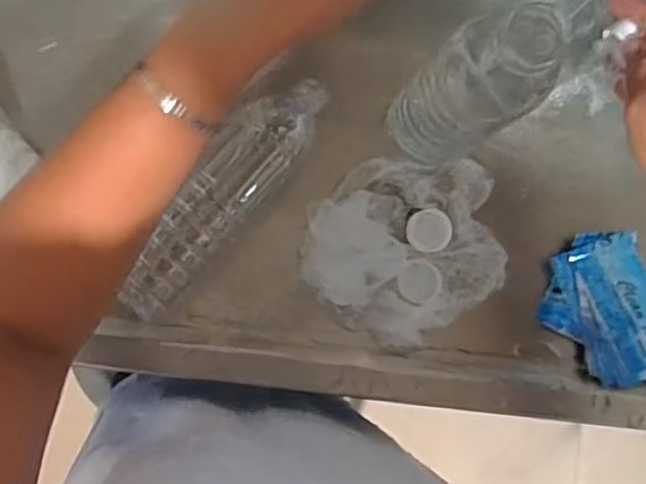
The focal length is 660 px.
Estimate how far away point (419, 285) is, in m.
0.479
